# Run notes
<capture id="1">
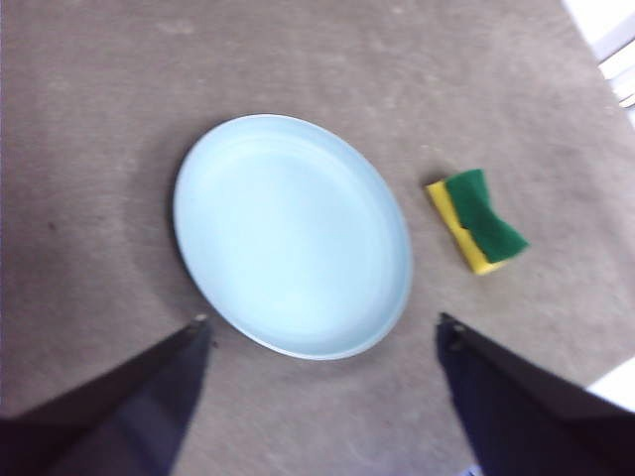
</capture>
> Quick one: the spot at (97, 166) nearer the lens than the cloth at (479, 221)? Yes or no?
yes
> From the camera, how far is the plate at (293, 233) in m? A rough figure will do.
roughly 0.37 m
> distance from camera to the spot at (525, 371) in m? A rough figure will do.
roughly 0.09 m
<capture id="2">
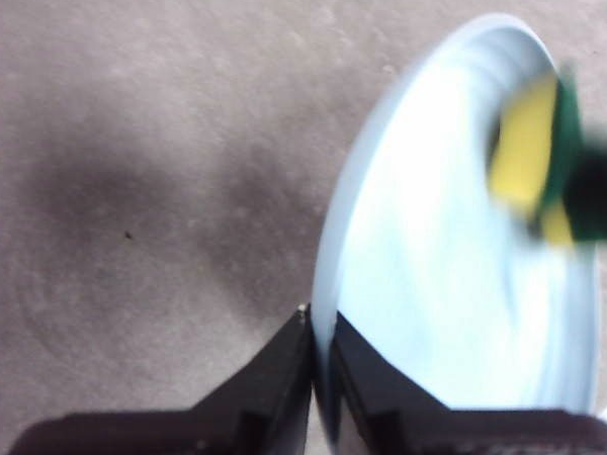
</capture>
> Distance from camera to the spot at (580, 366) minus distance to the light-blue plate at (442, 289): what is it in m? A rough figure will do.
roughly 0.05 m
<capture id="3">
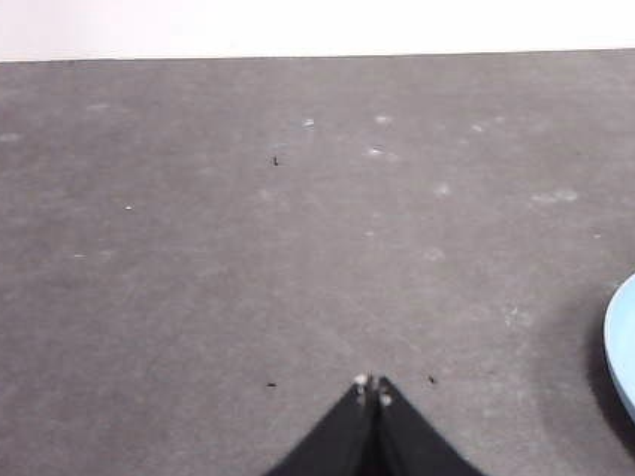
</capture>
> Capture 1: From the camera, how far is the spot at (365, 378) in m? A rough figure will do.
roughly 0.36 m
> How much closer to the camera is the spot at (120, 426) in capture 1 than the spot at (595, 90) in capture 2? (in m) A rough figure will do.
0.36 m
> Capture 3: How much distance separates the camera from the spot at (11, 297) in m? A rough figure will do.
roughly 0.38 m
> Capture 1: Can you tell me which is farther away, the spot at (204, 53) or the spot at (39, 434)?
the spot at (204, 53)
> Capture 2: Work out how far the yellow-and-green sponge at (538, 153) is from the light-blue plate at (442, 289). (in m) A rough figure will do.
roughly 0.07 m
